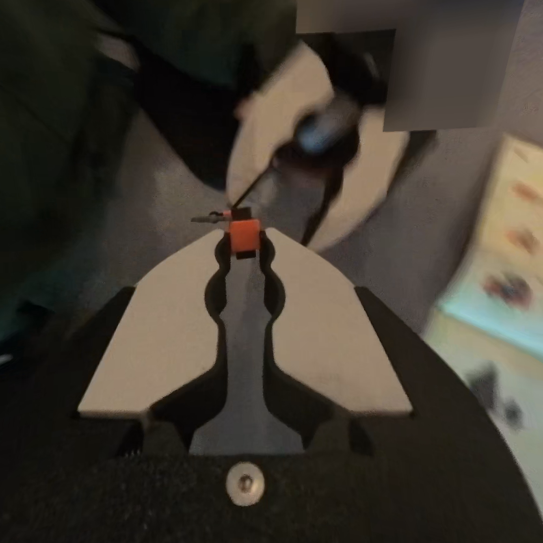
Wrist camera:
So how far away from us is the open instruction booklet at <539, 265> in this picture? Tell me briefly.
About 301 mm from the camera.
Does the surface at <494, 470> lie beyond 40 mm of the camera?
yes
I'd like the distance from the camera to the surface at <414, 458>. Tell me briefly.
I'd say 60 mm.
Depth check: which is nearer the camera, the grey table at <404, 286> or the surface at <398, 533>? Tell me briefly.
The surface at <398, 533> is in front.
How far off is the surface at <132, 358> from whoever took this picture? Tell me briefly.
It's roughly 72 mm from the lens.
